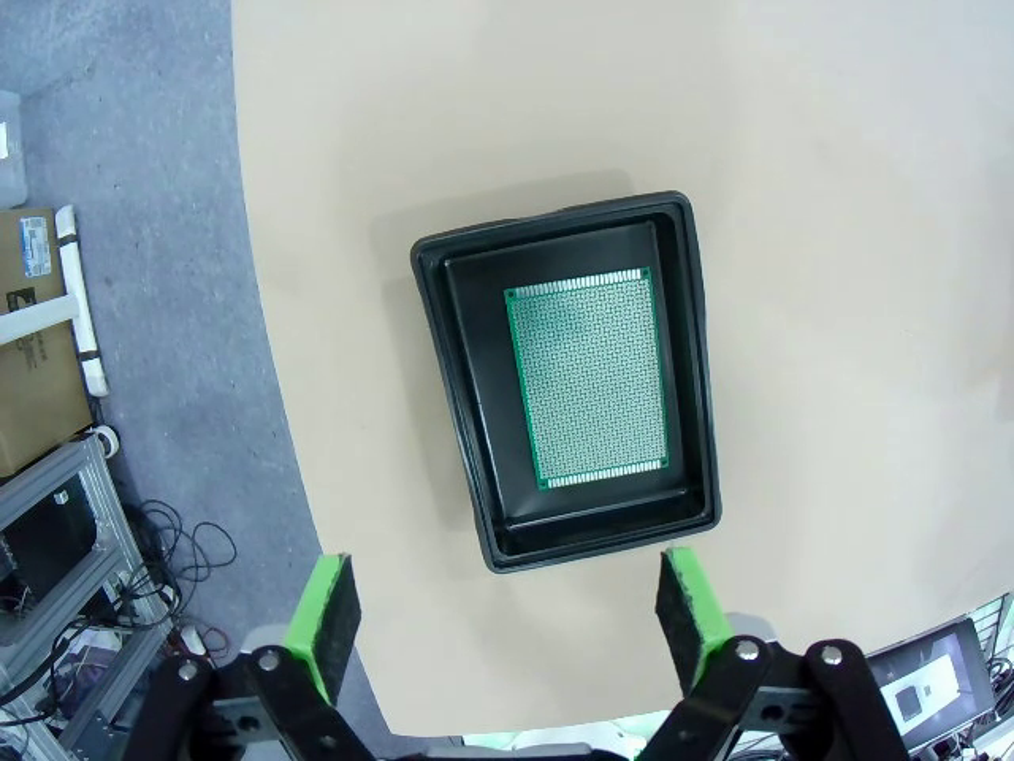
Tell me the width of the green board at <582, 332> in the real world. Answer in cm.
I'd estimate 7.8 centimetres.
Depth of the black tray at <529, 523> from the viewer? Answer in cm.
The black tray at <529, 523> sits about 33.6 centimetres away.
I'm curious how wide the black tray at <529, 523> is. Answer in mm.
Probably around 133 millimetres.
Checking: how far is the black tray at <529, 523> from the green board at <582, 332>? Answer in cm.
Looks like 11.9 centimetres.
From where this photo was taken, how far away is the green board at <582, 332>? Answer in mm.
Looks like 304 millimetres.
